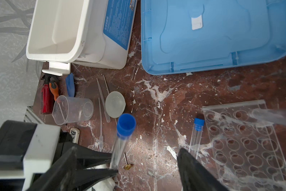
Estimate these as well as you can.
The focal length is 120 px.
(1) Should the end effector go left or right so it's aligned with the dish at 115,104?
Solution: From what I can see, left.
